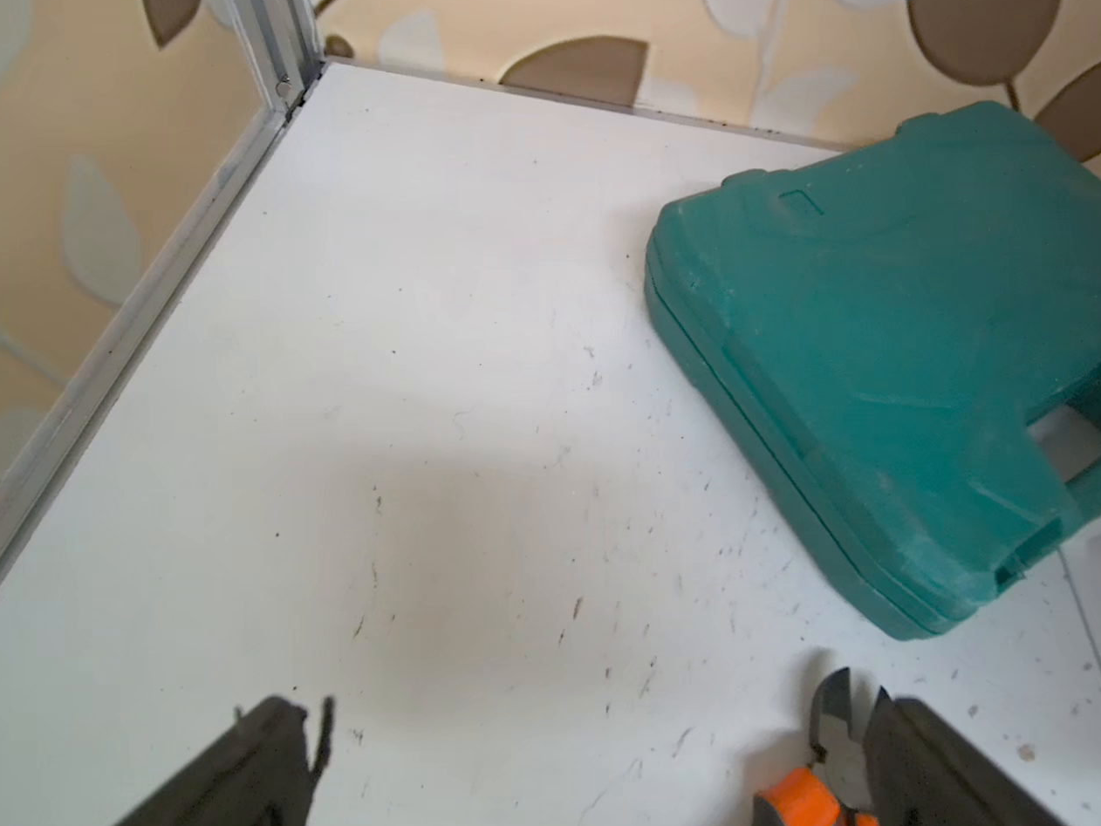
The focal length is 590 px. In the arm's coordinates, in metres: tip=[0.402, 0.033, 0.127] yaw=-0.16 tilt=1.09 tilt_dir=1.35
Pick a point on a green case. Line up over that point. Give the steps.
Green case: pixel (912, 291)
Where the gripper would land: (553, 784)
Offset right in the image ≈ 0.140 m
Offset up in the image ≈ 0.160 m
Image right, in the arm's axes = (cos(yaw), sin(yaw)) = (cos(-0.16), sin(-0.16)) = (0.987, -0.159)
Image up, in the arm's axes = (-sin(yaw), cos(yaw)) = (0.159, 0.987)
Move = offset right × image right + offset up × image up = 0.140 × (0.987, -0.159) + 0.160 × (0.159, 0.987) = (0.164, 0.136) m
New position = tip + move = (0.402, 0.033) + (0.164, 0.136) = (0.566, 0.169) m
Length of the move = √(0.164² + 0.136²) = 0.213 m
Already lined up (within 0.02 m)? 0.213 ≥ 0.02, so no
